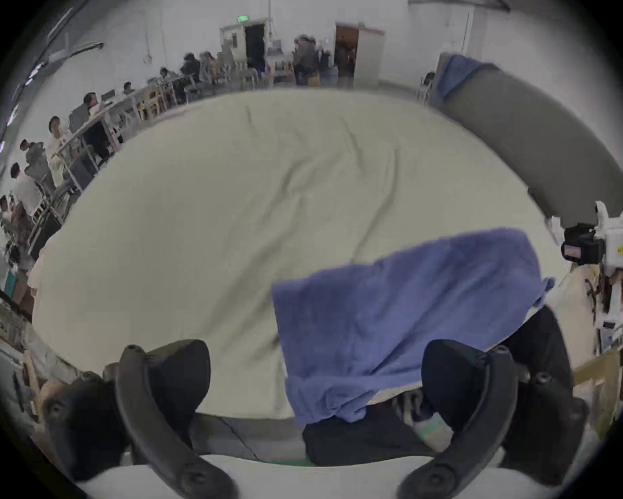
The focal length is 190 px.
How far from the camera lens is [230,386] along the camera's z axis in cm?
15.8

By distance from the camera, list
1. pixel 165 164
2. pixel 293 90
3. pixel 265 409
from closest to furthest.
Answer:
pixel 265 409 → pixel 165 164 → pixel 293 90

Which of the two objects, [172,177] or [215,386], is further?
[172,177]

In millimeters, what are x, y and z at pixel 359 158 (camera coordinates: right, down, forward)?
(108, -207, 398)

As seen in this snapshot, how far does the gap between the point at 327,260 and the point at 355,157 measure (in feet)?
0.927

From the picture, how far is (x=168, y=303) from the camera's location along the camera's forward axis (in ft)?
0.660

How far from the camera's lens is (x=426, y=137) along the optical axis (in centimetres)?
55.0

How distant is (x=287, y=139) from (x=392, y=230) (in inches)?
13.84

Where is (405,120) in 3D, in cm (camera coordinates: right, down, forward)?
(40.4, -55.5, 64.3)

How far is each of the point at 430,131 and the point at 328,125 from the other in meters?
0.470

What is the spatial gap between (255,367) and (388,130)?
70.1 cm

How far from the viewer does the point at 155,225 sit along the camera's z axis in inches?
10.68

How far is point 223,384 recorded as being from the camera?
15.8cm

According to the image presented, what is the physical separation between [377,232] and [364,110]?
66.9cm

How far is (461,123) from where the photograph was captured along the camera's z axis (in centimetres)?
81.6

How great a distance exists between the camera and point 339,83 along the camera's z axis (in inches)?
158.53

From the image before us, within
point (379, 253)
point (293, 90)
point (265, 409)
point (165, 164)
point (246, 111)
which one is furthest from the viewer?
point (293, 90)

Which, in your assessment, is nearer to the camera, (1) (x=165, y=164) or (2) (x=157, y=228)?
(2) (x=157, y=228)

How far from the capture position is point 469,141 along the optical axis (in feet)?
2.137

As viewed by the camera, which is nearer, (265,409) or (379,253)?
(265,409)

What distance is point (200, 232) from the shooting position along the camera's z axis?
0.266m

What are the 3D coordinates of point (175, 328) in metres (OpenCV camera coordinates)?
(-0.167, 0.096, 0.185)

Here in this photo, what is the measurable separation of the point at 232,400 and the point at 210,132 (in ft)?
2.208
